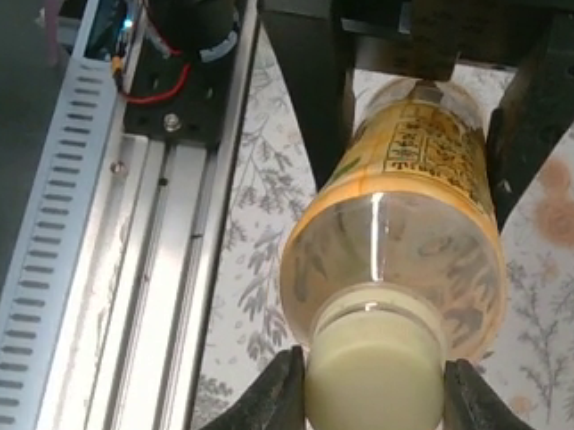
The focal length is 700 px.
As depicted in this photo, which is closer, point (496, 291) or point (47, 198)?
point (496, 291)

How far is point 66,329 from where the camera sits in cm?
47.5

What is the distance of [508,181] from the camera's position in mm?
238

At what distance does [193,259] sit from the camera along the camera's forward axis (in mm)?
502

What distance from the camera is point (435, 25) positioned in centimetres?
22.2

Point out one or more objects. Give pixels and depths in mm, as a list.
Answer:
- bottle (401, 223): 172 mm
- pale yellow-green cap (373, 379): 125 mm

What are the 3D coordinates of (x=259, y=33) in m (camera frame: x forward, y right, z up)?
(0.594, -0.020, 0.147)

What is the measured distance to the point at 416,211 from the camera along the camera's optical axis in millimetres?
172

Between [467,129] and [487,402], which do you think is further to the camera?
[467,129]

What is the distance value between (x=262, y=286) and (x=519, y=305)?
187 millimetres

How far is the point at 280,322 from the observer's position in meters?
0.483

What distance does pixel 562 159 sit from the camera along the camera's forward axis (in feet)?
1.817

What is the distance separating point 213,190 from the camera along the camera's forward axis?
1.726 feet

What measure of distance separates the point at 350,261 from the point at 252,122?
38.9 cm

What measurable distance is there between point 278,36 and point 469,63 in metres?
0.069

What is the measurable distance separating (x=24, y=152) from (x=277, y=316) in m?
0.215

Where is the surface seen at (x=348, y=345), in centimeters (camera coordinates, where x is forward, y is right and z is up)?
(13.7, 1.2, -2.6)

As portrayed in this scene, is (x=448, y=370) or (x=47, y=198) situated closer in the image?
(x=448, y=370)
